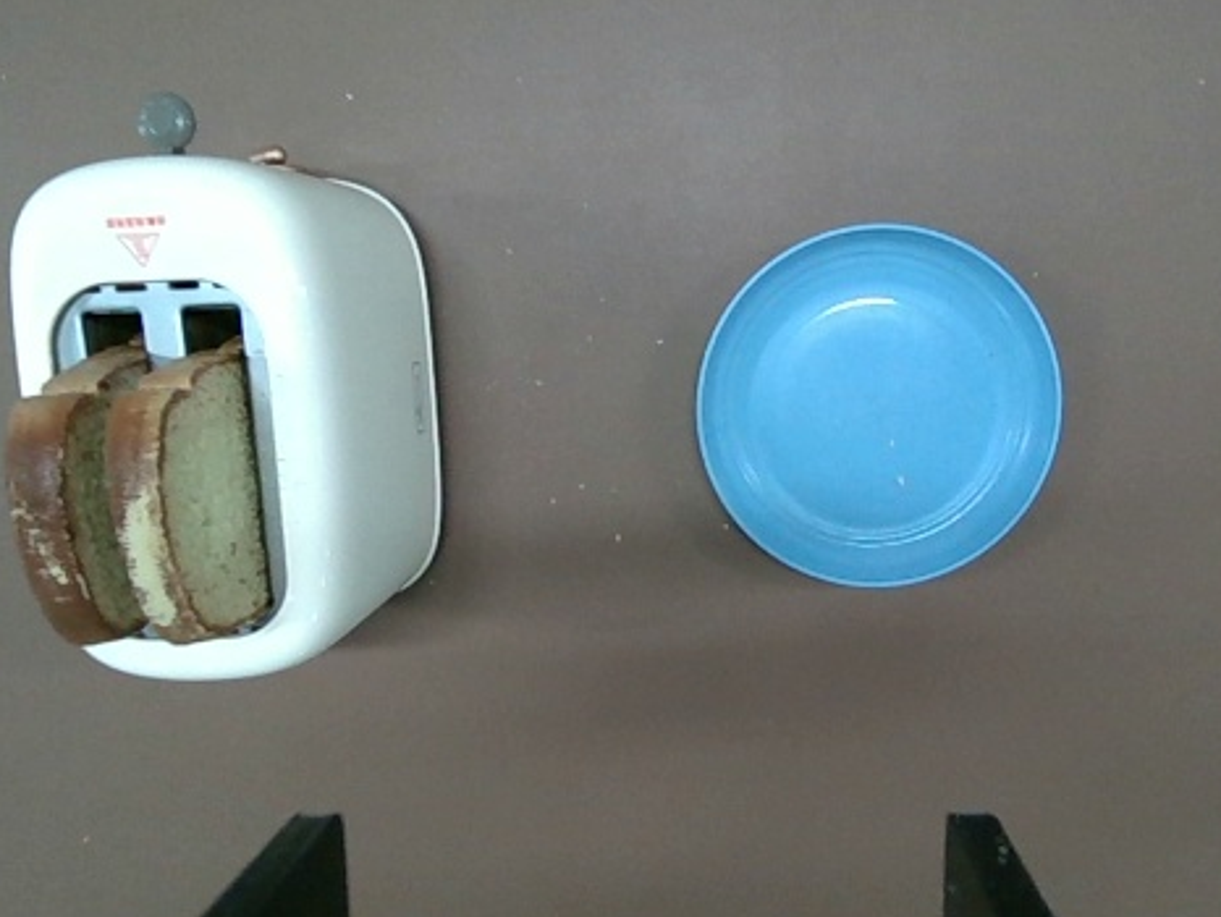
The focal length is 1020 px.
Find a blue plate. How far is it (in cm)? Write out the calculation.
Position in the image: (881, 368)
Edges: (698, 406), (1059, 406)
Size in pixels = 1059 - 698 = 361 px
Real size ~ 19.7 cm
Distance = focal length * real size / size in pixels = 1020 * 19.7 / 361 = 55.7 cm
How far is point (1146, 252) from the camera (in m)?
0.561
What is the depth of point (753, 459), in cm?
56.8
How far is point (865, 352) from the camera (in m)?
0.562
